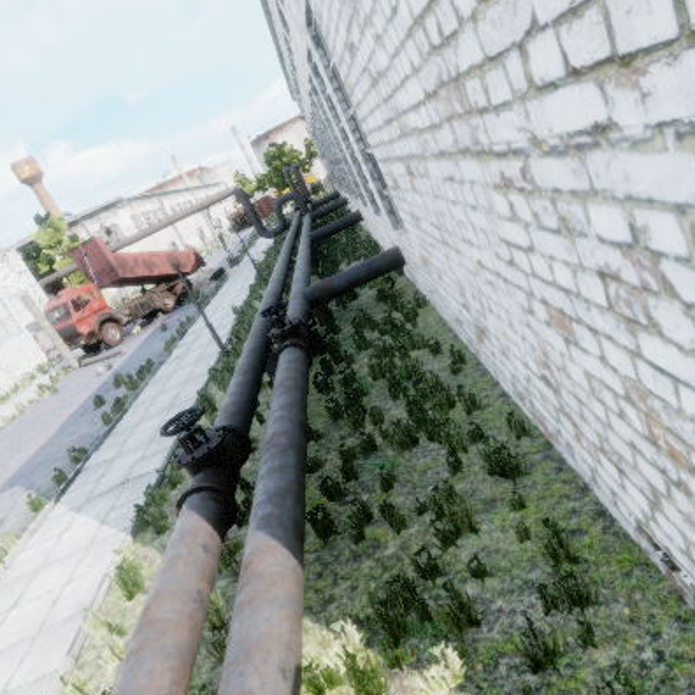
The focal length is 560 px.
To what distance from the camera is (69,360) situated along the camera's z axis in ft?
103

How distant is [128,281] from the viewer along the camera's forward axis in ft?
114

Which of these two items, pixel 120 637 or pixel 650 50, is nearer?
pixel 650 50

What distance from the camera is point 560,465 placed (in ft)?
20.9

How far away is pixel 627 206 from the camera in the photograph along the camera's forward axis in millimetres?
2485

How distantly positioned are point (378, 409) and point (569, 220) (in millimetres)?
6347

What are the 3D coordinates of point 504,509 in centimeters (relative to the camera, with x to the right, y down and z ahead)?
(172, 177, 613)

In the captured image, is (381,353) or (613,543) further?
(381,353)

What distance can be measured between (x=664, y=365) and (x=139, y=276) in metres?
34.5

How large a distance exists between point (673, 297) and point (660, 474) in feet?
5.48

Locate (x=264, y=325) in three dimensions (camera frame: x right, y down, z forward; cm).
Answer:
(-206, -56, 1403)

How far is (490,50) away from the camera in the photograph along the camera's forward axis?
3.18 m

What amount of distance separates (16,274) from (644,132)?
45.5 m

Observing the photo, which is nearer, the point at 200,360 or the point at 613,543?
the point at 613,543

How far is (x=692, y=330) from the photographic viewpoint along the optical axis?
243 centimetres

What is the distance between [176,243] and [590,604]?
7766 centimetres

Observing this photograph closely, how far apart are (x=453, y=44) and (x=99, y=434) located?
51.4ft

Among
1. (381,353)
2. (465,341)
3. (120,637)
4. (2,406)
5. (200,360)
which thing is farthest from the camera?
(2,406)

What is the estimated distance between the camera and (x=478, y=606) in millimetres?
5163

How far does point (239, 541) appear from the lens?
7.72 m

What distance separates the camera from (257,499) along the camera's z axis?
6097 mm

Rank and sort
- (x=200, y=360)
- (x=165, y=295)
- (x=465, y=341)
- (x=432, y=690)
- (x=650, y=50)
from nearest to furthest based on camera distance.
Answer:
(x=650, y=50) < (x=432, y=690) < (x=465, y=341) < (x=200, y=360) < (x=165, y=295)

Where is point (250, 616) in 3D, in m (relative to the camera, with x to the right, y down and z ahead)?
(-0.75, 2.09, 4.42)
